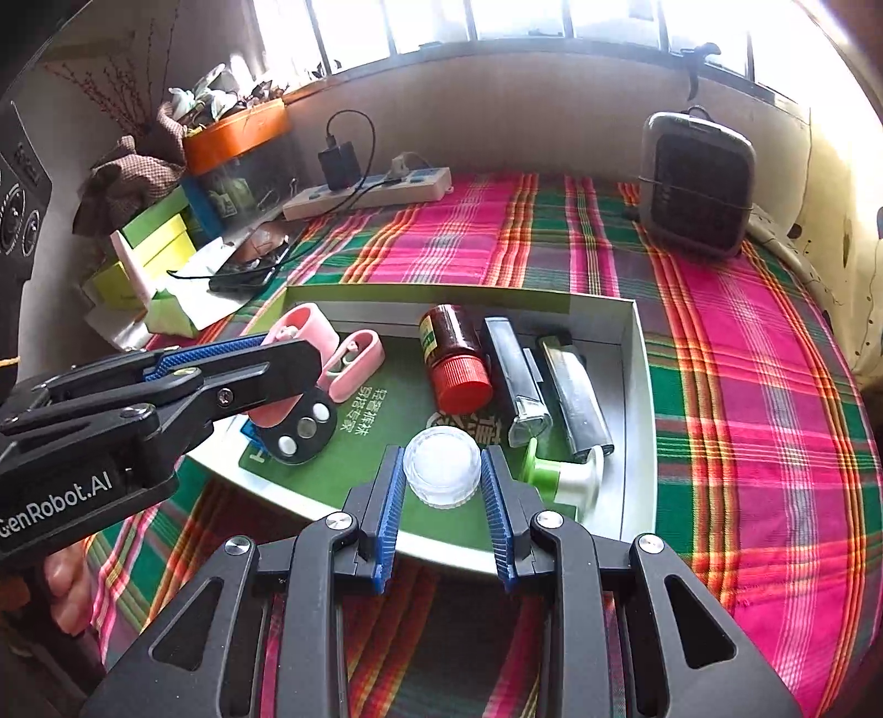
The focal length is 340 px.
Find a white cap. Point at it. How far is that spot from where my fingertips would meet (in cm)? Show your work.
Where the fingertips would meet: at (442, 464), depth ≈ 12.9 cm
White cap: at (442, 462), depth ≈ 11.8 cm
Forward = object depth − fingertip depth = 11.8 − 12.9 = -1.1 cm
Right of the fingertips ≈ 0.0 cm
Down from the fingertips ≈ -0.4 cm
Straight-line distance = √(forward² + right² + down²) = √((-1.1)² + 0.0² + (-0.4)²) = 1.2 cm
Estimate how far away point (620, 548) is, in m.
0.069
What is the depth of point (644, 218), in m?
0.267
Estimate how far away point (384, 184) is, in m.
0.397
